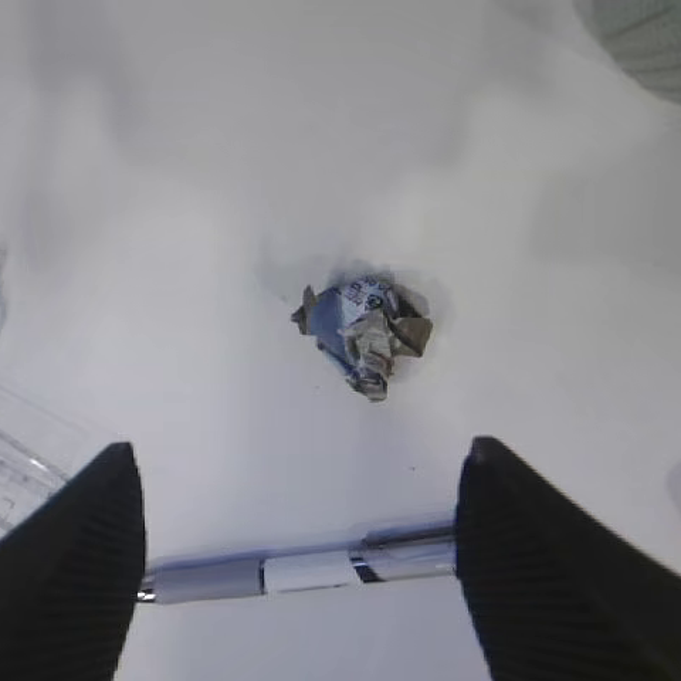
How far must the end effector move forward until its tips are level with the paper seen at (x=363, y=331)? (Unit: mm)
89 mm

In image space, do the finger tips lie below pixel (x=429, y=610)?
No

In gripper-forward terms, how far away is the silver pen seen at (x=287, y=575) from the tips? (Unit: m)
0.081 m

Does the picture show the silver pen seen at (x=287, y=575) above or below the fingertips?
Below

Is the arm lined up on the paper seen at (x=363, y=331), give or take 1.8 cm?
No

